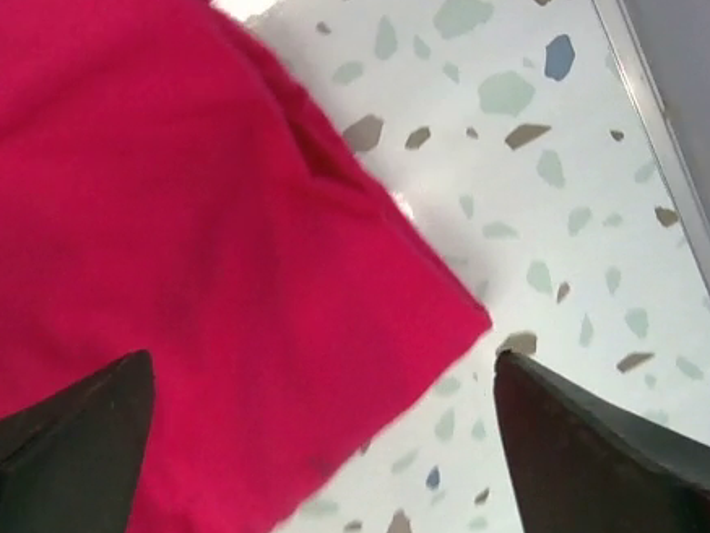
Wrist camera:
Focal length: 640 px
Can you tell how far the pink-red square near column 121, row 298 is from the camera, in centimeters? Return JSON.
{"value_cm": 20.9}

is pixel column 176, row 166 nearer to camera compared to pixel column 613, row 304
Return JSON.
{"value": true}

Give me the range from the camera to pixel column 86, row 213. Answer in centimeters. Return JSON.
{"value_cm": 20.1}

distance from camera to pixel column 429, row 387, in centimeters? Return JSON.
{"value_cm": 24.9}

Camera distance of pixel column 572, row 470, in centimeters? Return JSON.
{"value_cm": 10.3}

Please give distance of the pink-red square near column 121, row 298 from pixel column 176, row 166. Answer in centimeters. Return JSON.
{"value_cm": 4.7}

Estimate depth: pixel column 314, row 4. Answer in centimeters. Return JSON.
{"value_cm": 21.9}

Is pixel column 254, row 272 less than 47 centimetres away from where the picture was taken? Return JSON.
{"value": true}

